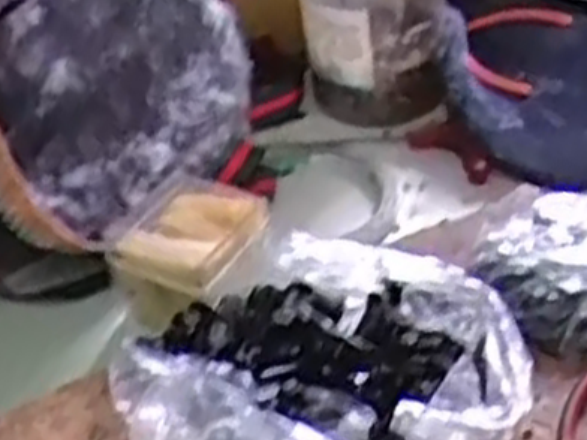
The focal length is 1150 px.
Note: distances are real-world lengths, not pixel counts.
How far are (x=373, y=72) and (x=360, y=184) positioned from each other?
2.83 inches

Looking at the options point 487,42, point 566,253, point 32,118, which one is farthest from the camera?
point 487,42

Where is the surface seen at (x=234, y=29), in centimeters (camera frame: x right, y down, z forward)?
(-3.5, -11.6, 70.9)

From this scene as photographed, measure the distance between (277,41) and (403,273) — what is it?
0.305 meters

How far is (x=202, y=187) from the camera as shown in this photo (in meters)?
0.589

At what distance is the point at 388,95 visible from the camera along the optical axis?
2.292 feet

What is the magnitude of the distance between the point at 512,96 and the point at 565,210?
0.161 metres

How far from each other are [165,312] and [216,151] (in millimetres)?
131

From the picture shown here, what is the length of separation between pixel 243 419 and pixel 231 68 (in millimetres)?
309

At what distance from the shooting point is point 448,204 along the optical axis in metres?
0.633

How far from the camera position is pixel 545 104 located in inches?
27.49

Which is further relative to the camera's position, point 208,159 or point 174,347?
point 208,159

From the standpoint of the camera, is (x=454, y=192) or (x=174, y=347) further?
(x=454, y=192)

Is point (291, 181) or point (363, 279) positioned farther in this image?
point (291, 181)

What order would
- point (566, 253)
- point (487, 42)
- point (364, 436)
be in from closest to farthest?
point (364, 436)
point (566, 253)
point (487, 42)

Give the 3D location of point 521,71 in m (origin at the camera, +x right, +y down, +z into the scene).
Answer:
(0.142, -0.093, 0.711)

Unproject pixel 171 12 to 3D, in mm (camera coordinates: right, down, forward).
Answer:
(-71, -122, 691)

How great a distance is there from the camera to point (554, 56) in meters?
0.720

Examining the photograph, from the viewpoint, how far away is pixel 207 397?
459 millimetres

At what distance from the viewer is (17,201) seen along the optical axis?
537 mm

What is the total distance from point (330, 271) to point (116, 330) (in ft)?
0.415

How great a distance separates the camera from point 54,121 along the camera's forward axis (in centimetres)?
64.7

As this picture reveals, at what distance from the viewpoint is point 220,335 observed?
0.515 meters
